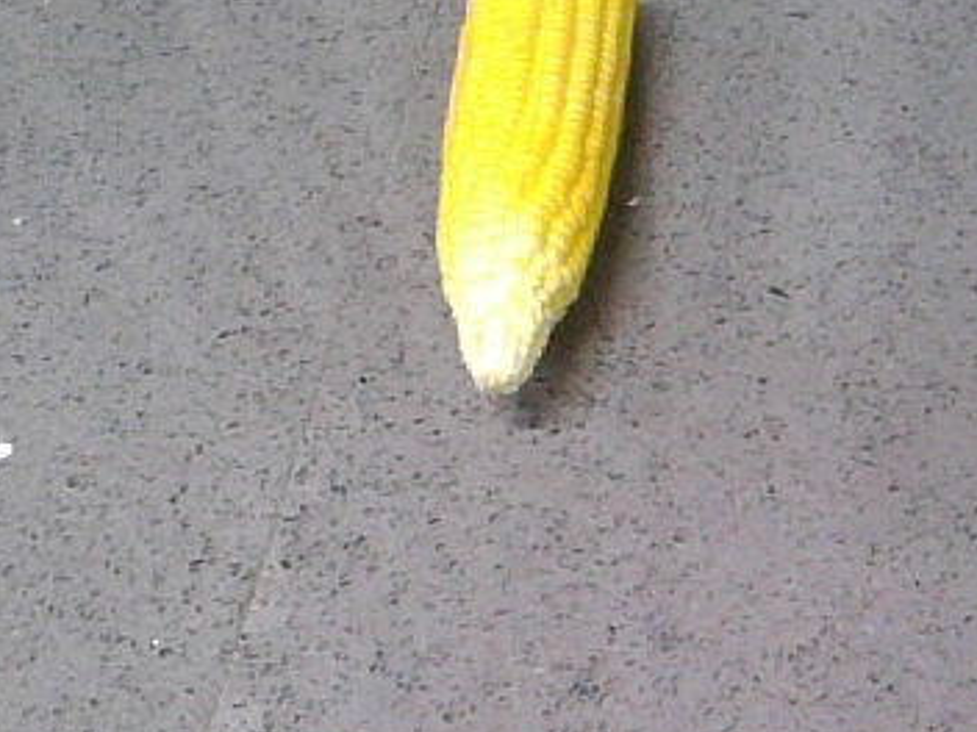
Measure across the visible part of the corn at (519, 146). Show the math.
Physical size ≈ 4.6 cm
Opposite edges: (446, 133), (613, 164)
Apparent size = sqrt((613 - 446)^2 + (164 - 133)^2) = 170 px
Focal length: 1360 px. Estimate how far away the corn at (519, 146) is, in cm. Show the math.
Depth = focal length * physical size / apparent size = 1360 * 4.6 / 170 = 36.8 cm
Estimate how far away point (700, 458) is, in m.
0.35
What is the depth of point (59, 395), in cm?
37.1
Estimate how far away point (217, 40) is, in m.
0.47
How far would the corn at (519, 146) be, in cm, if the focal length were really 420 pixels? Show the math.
Depth = focal length * physical size / apparent size = 420 * 4.6 / 170 = 11.4 cm
